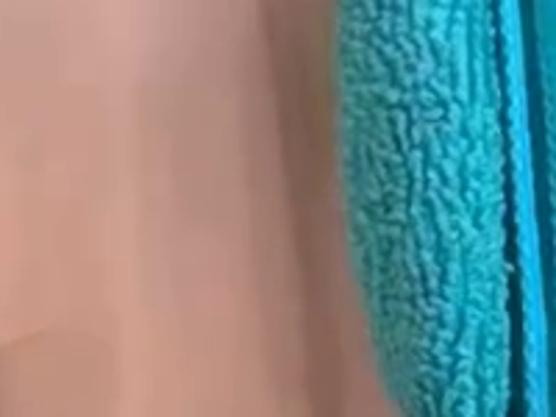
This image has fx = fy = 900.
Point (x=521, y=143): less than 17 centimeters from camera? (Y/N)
Y.
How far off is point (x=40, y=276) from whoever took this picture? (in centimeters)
17.1
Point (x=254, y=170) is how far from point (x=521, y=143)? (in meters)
0.050
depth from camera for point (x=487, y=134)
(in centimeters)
11.2
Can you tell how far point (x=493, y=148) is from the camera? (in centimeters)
11.1
